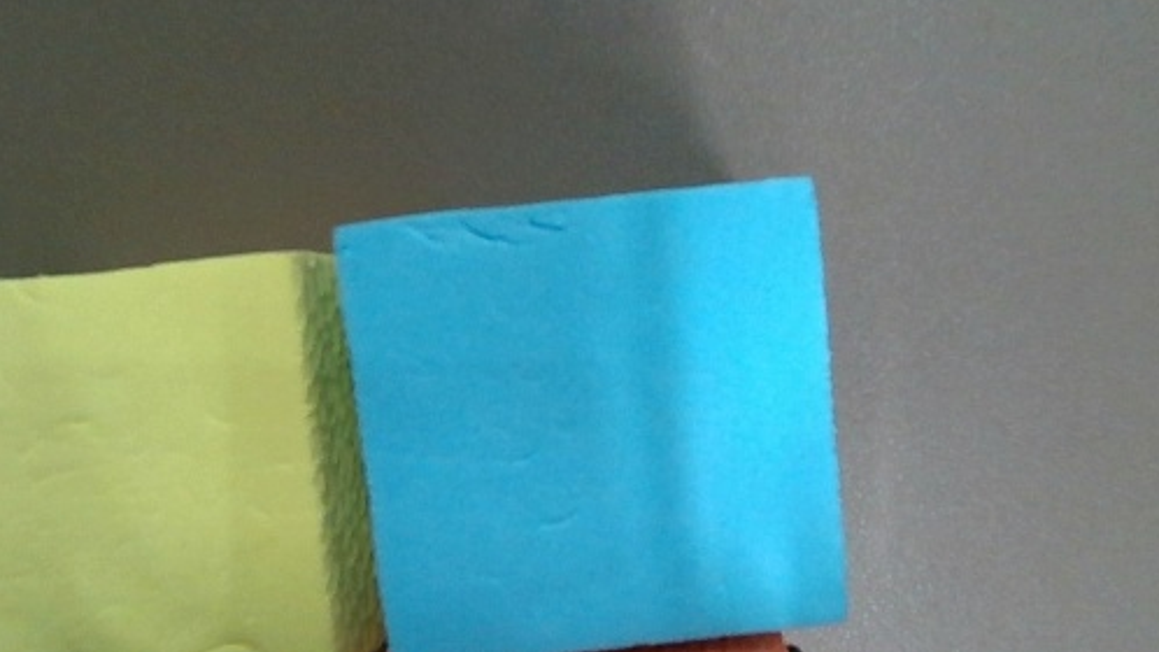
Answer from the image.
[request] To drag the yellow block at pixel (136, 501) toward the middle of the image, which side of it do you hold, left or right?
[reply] right
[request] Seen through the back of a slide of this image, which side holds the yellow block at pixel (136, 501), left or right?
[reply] right
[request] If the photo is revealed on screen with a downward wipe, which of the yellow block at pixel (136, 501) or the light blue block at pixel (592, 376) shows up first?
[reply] the light blue block
